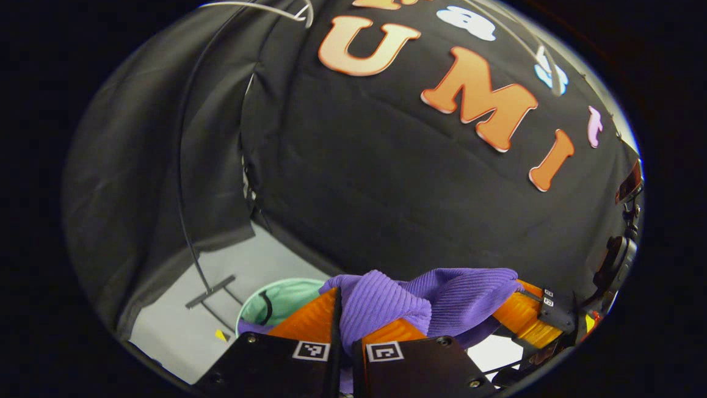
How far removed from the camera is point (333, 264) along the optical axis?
86.5 cm

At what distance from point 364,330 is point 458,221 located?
2.172 ft

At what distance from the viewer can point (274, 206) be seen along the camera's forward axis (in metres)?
0.86

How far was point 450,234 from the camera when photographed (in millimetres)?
658

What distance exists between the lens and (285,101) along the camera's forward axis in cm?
62.4

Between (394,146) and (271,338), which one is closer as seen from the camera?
(271,338)

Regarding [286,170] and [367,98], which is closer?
[367,98]

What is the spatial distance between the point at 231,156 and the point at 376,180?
564 mm

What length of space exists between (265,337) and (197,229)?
0.82 meters

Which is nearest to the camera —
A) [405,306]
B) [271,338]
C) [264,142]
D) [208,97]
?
[271,338]

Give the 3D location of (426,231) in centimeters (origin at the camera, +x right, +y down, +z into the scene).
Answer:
(27.2, 13.3, 68.1)

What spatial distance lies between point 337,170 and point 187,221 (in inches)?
25.43

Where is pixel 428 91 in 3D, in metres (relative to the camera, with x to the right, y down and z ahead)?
(0.228, -0.376, 0.481)

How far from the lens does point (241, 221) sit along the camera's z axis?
793 millimetres

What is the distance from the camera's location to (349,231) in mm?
784

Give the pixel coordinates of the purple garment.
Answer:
(413, 297)

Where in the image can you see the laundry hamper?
(278,300)

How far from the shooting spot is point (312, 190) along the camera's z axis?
0.76 meters

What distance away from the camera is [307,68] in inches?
21.48
